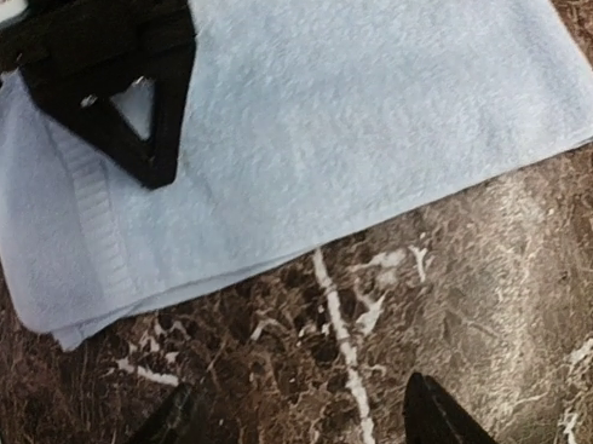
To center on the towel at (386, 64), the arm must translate right.
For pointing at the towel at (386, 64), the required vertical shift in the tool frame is up.
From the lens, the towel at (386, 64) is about 193mm away.
